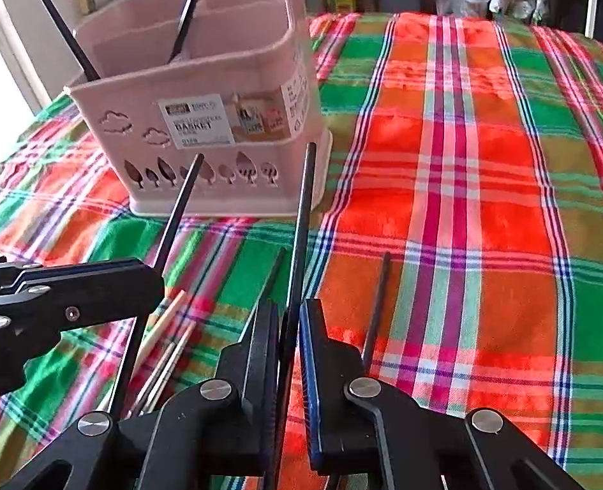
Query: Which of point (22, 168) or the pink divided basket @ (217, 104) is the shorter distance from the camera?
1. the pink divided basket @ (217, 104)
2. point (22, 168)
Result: 1. the pink divided basket @ (217, 104)
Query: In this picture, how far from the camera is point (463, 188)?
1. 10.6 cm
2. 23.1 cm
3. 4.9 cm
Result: 2. 23.1 cm
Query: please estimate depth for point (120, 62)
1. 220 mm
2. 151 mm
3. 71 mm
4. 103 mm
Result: 1. 220 mm
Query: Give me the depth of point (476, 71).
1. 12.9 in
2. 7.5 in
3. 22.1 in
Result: 1. 12.9 in
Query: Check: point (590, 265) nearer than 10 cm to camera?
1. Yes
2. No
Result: 2. No
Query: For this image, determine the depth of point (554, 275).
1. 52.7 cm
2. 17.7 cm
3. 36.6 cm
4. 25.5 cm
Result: 2. 17.7 cm
